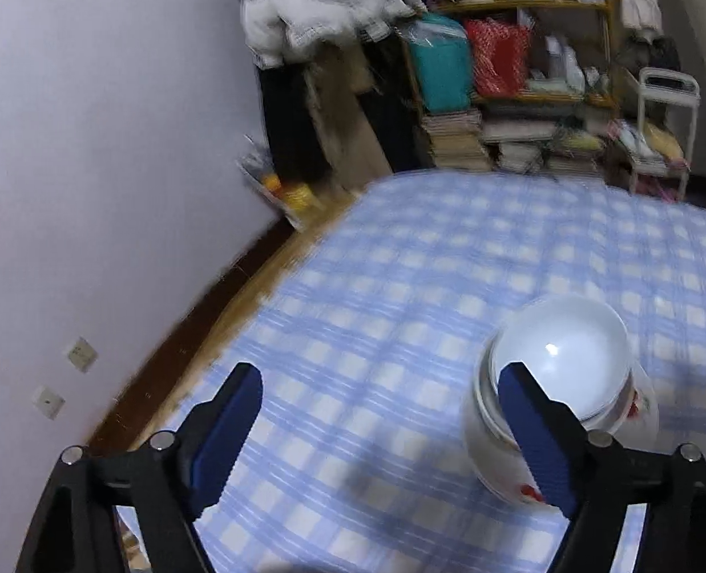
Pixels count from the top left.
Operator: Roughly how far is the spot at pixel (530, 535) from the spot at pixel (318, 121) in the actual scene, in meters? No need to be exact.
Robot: 1.19
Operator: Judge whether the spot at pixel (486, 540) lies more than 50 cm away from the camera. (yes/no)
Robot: no
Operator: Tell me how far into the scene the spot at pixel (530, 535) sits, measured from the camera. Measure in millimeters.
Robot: 207
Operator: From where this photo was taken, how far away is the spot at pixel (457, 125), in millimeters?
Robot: 1043
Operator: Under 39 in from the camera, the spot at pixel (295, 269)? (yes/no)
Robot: yes
